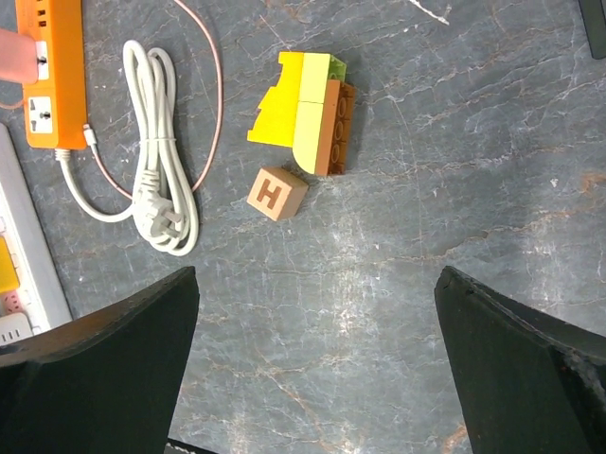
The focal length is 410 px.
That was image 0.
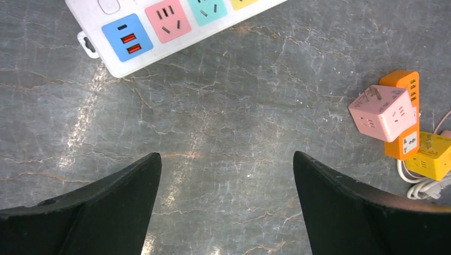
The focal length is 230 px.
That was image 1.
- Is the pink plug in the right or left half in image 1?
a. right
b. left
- a. right
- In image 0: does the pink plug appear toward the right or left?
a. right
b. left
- b. left
